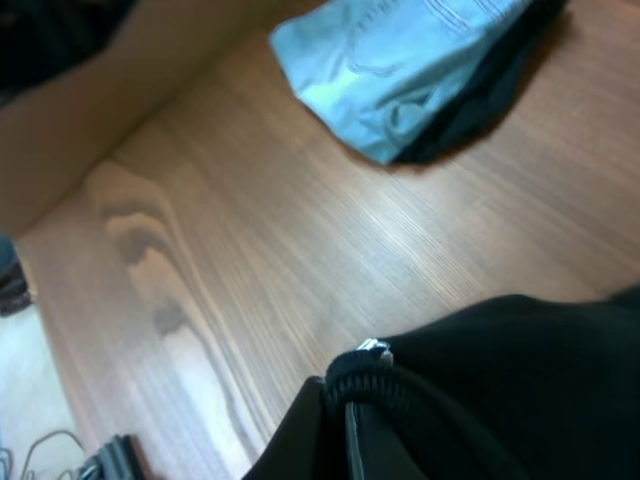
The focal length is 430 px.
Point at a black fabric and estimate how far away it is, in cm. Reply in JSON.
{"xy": [484, 100], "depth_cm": 46.5}
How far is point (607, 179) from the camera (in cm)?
41.1
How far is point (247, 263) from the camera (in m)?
0.508
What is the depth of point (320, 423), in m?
0.071
